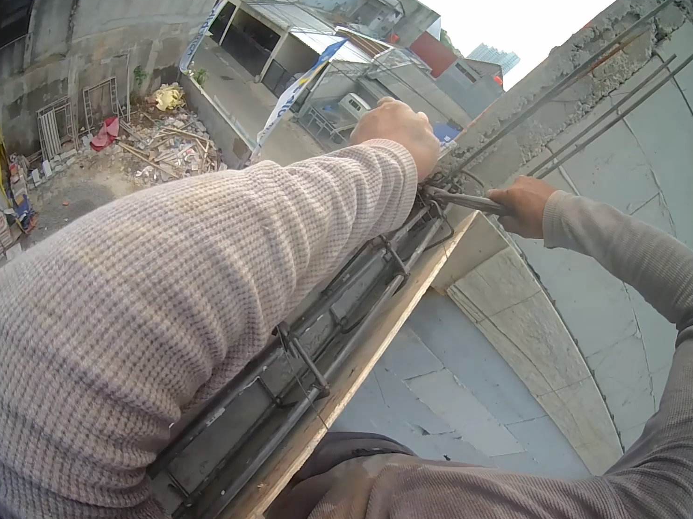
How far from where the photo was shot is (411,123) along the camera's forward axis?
224 millimetres

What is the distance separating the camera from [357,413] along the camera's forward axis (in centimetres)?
123.5

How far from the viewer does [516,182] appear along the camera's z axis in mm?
344

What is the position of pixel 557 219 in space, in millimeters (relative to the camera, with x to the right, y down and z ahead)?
(268, -53, 293)

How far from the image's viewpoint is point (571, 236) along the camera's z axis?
0.929 feet

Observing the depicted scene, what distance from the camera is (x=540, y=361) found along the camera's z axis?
587 millimetres

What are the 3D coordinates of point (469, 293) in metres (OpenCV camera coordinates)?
(0.278, 0.077, 0.608)

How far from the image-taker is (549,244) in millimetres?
326

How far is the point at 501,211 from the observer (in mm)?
375

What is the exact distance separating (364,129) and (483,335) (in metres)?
0.612

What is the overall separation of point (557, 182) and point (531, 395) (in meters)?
0.613

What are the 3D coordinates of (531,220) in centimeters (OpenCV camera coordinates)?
(24.6, -5.3, 32.5)

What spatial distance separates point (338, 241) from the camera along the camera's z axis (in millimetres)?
149

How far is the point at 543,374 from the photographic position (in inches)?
23.63
